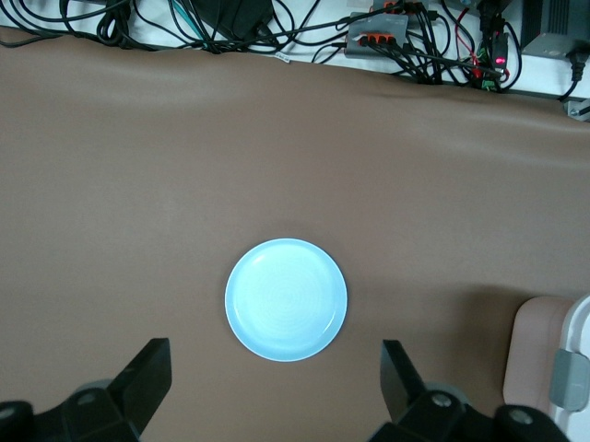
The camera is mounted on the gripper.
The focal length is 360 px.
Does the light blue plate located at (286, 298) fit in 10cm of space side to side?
no
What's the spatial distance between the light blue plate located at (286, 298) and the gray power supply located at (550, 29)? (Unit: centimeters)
approx. 60.2cm
